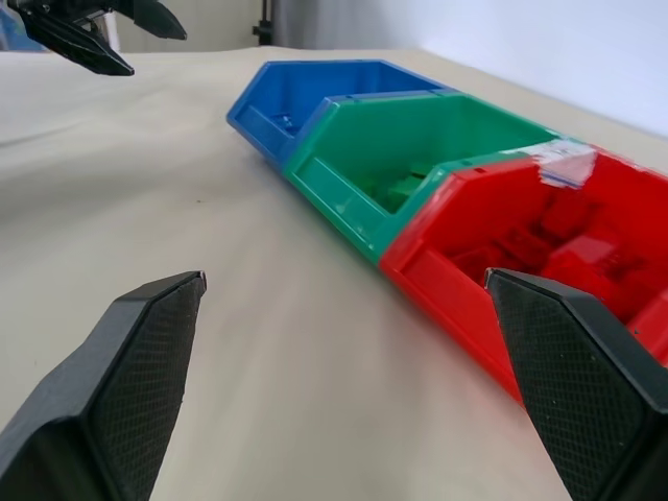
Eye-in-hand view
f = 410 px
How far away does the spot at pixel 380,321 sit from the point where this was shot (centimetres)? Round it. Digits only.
22
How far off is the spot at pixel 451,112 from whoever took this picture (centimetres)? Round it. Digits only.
36
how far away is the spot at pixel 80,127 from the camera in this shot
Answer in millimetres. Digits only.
393
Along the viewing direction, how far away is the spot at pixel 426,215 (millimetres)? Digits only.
222
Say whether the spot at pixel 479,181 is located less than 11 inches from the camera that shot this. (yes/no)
Yes.
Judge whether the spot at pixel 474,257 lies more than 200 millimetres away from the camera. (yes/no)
Yes.
